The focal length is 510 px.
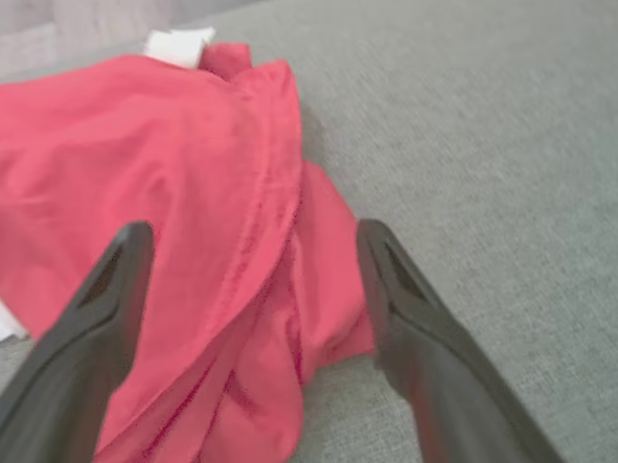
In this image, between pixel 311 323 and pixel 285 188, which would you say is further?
pixel 285 188

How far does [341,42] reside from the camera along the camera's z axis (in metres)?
0.301

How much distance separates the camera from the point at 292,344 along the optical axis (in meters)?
0.168

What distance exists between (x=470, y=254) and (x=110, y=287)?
6.30 inches

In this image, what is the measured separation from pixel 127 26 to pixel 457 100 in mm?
906

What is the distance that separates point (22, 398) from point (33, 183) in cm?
14.3

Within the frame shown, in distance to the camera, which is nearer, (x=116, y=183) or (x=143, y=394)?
(x=143, y=394)

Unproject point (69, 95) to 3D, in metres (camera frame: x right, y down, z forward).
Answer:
(-0.109, -0.062, 0.220)

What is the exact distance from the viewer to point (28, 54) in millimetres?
937

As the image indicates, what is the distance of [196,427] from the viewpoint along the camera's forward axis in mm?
153

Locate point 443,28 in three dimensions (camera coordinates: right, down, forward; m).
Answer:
(0.079, -0.119, 0.301)

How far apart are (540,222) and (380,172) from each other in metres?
0.068

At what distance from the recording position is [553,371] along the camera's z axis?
186mm

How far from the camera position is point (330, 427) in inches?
7.01

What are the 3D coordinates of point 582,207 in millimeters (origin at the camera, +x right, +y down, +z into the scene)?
(112, -10, 220)

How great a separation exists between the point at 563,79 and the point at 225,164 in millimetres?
185

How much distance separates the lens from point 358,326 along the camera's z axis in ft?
0.580

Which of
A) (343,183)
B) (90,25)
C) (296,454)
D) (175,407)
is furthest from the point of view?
(90,25)

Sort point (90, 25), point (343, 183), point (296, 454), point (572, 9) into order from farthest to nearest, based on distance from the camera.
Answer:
point (90, 25)
point (572, 9)
point (343, 183)
point (296, 454)

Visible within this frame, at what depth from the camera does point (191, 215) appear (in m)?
0.171

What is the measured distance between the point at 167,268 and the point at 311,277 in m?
0.048

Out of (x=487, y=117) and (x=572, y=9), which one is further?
(x=572, y=9)

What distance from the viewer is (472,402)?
0.225 feet
